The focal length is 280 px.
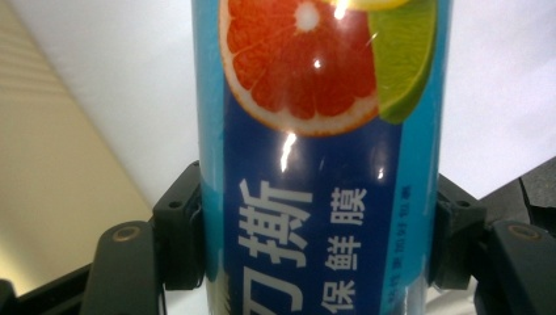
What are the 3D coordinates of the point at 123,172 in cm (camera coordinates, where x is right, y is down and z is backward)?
(-13.2, 1.3, -24.4)

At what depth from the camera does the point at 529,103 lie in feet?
0.990

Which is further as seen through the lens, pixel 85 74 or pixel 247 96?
pixel 85 74

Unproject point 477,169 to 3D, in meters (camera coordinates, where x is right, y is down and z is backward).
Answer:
(0.220, 0.014, -0.308)

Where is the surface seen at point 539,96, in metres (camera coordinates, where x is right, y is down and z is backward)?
(0.282, -0.065, -0.302)

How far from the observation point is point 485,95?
0.956 feet

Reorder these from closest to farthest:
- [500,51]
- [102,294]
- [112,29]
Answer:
1. [102,294]
2. [112,29]
3. [500,51]

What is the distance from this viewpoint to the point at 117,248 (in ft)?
0.209

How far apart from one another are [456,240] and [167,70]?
0.235 meters

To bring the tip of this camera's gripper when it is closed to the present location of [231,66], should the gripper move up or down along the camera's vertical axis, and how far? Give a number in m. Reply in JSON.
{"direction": "up", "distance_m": 0.025}

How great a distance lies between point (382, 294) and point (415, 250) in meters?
0.013

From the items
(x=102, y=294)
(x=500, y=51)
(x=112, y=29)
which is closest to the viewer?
(x=102, y=294)

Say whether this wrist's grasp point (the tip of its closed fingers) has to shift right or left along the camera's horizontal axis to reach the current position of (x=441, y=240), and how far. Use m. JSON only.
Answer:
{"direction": "right", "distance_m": 0.033}

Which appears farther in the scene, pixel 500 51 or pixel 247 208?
pixel 500 51

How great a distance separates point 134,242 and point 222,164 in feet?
0.092

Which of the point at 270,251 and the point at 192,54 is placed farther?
the point at 192,54

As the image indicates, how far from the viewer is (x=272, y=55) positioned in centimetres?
5.4

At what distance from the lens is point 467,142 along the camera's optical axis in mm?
299

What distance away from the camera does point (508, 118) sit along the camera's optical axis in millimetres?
301

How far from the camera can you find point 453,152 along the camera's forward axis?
11.75 inches

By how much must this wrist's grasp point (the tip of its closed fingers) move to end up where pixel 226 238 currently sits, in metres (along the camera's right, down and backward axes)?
(-0.023, 0.013, 0.045)

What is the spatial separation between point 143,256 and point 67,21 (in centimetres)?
24.3

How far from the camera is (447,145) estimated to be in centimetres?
29.5

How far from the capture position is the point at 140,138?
24.5 centimetres

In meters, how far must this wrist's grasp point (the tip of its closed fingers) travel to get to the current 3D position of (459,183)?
0.272

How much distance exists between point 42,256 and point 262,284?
0.169 meters

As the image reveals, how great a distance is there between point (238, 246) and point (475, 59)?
12.69 inches
